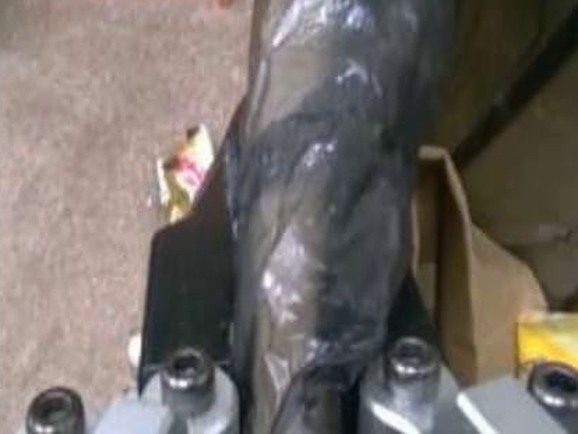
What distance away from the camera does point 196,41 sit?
0.75m

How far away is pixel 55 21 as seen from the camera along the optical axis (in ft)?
2.50

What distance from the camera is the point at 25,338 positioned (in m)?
0.57

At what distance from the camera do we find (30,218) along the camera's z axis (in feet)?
2.06

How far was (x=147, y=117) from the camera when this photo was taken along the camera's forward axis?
691 millimetres

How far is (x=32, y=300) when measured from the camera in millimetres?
585

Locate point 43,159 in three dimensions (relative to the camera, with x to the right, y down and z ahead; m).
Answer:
(-0.245, -0.042, 0.662)

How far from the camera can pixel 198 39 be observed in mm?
749

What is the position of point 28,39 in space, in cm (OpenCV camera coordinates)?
(-29.5, -15.1, 74.7)

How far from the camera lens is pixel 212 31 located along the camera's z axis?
0.75 metres

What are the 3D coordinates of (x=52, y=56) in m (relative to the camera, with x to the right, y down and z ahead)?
(-0.263, -0.133, 0.735)

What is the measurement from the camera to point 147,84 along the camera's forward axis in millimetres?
714
